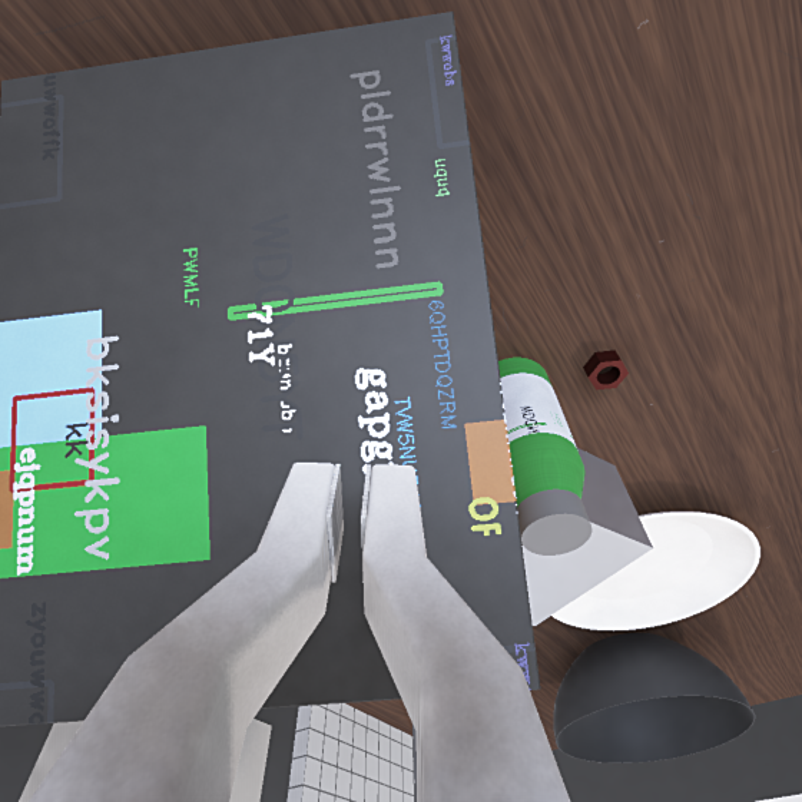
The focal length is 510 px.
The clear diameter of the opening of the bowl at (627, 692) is 0.174 meters.
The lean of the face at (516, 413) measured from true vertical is 0°.
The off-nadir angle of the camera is 40°.
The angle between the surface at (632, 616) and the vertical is 57°.
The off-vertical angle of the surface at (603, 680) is 17°.
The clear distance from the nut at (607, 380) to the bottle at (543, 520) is 0.020 meters.
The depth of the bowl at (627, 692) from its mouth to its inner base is 0.069 meters.
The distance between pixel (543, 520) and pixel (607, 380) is 0.113 meters.
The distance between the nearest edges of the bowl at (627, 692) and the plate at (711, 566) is 0.023 meters.
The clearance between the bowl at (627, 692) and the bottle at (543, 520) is 0.281 meters.
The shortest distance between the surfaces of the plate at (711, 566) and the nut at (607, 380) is 0.114 meters.
